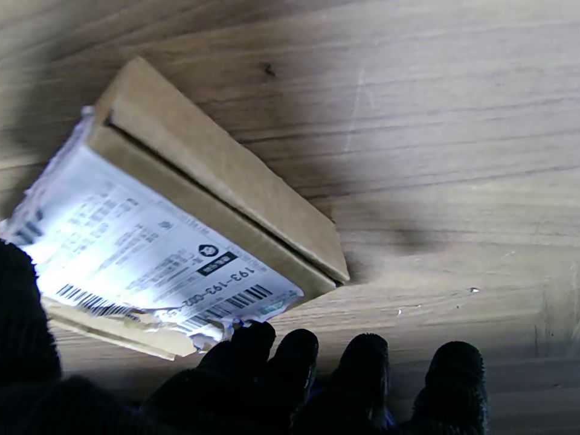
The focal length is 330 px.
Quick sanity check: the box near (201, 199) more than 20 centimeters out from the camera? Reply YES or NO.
NO.

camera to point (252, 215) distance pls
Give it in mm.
106 millimeters.

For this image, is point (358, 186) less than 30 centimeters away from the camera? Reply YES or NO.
YES.

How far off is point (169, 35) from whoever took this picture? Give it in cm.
9.4 centimeters.

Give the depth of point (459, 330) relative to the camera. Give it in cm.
23.9 centimeters.

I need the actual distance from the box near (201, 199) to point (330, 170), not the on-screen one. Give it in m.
0.056 meters.

